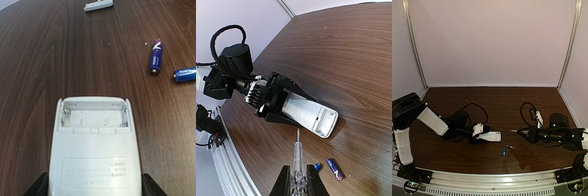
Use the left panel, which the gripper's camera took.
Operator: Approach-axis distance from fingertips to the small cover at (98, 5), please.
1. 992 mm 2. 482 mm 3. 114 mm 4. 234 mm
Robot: 4
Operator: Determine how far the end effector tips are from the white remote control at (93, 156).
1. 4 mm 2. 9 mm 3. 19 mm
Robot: 3
